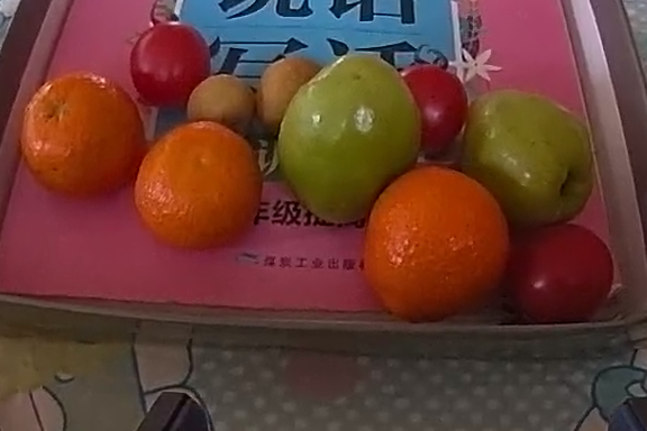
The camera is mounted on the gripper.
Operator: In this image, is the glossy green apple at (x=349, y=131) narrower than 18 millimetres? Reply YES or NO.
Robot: NO
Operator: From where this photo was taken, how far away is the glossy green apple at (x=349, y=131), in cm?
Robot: 19.1 centimetres
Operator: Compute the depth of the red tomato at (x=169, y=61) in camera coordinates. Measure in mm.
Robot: 220 millimetres
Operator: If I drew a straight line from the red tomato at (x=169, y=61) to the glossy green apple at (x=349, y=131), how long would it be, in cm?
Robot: 7.8 centimetres
